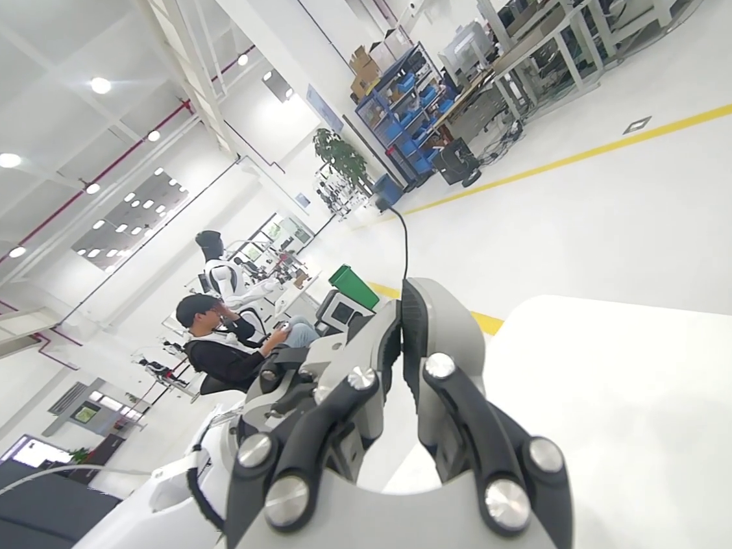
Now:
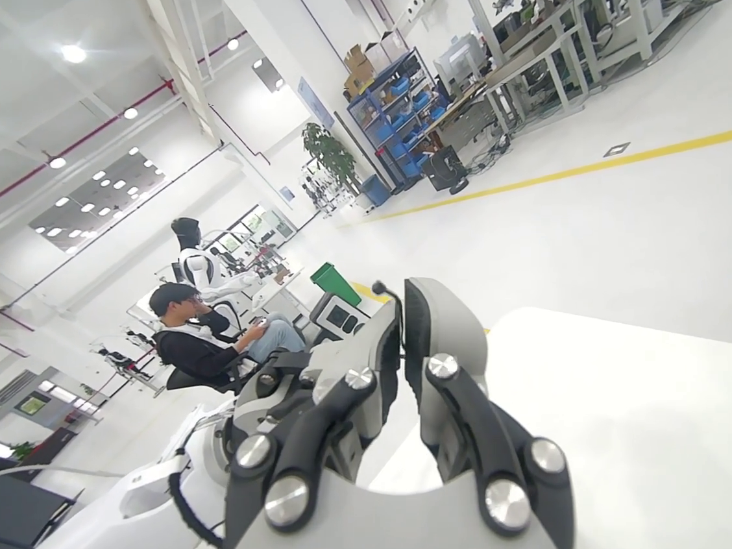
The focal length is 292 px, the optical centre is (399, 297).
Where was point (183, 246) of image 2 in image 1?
[207, 258]
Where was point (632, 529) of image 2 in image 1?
[662, 523]
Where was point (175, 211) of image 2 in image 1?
[200, 225]
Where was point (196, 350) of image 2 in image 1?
[224, 356]
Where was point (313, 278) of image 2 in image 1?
[331, 280]
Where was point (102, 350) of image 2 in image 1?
[142, 361]
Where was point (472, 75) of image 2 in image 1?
[479, 63]
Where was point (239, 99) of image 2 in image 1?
[252, 112]
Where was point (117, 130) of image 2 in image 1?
[142, 152]
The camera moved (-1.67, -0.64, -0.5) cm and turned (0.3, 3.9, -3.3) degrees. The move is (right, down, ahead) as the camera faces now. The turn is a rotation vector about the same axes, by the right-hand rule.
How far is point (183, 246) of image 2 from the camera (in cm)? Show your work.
In image 1: (207, 258)
Lens distortion: small
Corrected for the turn = (207, 258) rotated by (-0.3, -3.9, 3.3) degrees = (180, 246)
Disparity in x = 180 - 183 = -3 px, too small to triangulate
Estimated depth: about 231.8 cm
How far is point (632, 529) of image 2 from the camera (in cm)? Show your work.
In image 1: (662, 523)
Lens distortion: small
Corrected for the turn = (662, 523) rotated by (-0.3, -3.9, 3.3) degrees = (617, 527)
Disparity in x = 617 - 632 = -15 px
Pixels from centre = 617 - 399 = 218 px
Depth = (focal length * move right - pixels from centre * move ahead) / disparity = (292 * (-1.67) - 218 * (-0.5)) / (-15) = (-487.64 - (-109)) / (-15) = -378.64 / (-15) = 25.2 cm
